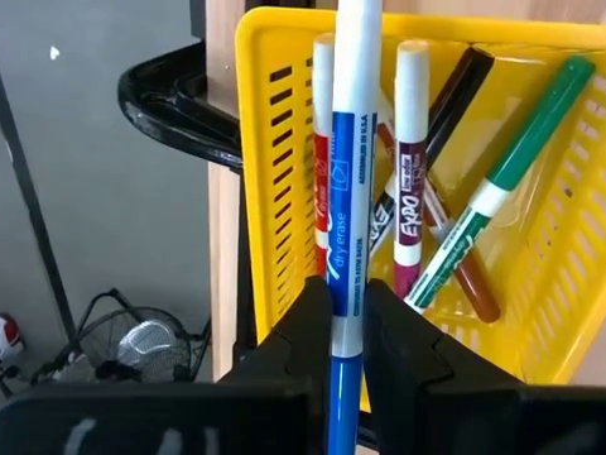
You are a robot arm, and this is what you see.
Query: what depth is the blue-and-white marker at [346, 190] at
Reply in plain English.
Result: About 0.3 ft.
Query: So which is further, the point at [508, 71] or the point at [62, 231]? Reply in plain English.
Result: That's the point at [62, 231].
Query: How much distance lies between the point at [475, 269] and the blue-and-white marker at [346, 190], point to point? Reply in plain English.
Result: Just about 0.4 ft.
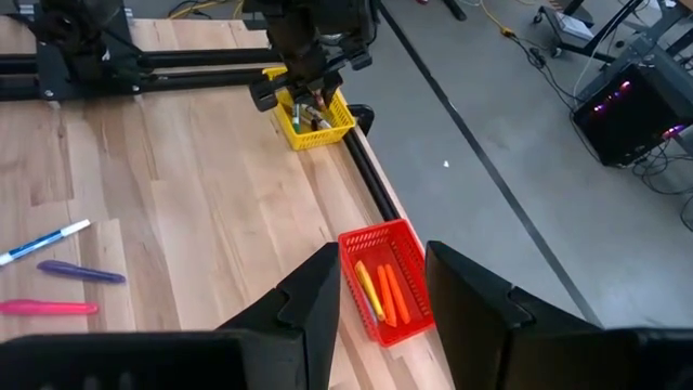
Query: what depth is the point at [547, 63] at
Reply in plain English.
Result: About 9.4 ft.
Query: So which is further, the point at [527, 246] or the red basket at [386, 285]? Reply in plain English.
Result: That's the point at [527, 246].
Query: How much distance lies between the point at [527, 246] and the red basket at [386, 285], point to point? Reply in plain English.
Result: Just about 5.0 ft.
